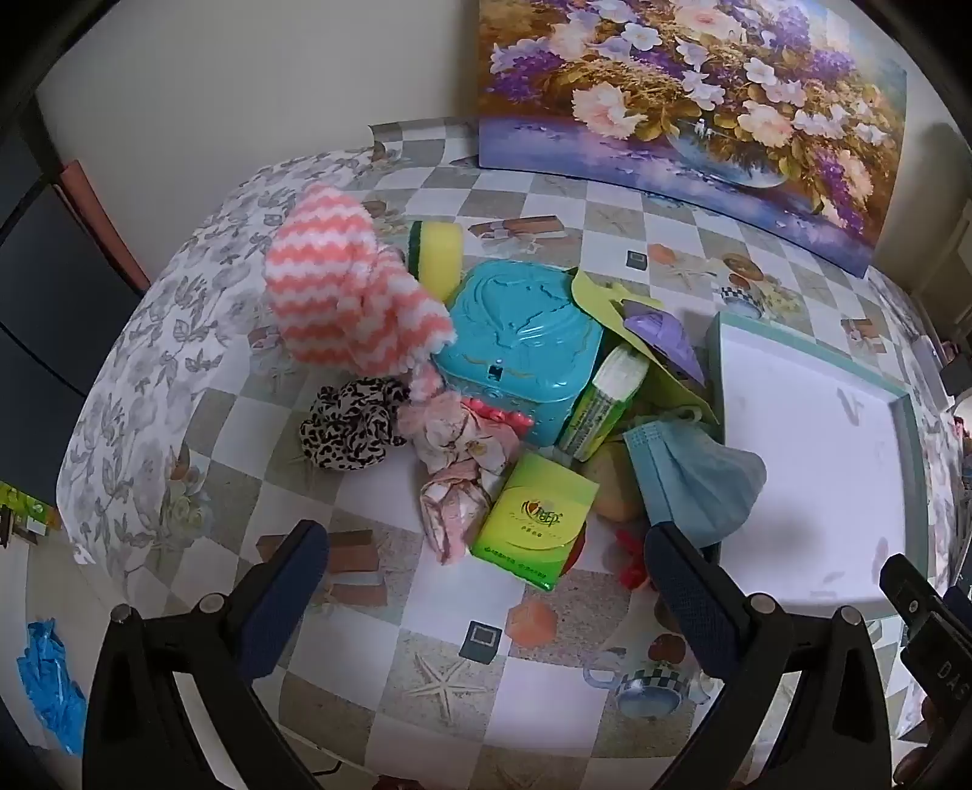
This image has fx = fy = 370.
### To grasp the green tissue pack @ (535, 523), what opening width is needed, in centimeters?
Approximately 4.7 centimeters

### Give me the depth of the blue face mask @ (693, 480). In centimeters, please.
Approximately 17.9 centimeters

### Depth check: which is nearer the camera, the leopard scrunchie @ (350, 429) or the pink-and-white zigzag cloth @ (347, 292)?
The pink-and-white zigzag cloth

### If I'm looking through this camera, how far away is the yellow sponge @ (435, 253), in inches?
Approximately 7.3 inches

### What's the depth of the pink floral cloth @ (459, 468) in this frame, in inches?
Approximately 8.4 inches

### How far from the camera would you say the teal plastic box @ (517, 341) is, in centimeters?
Approximately 17.4 centimeters

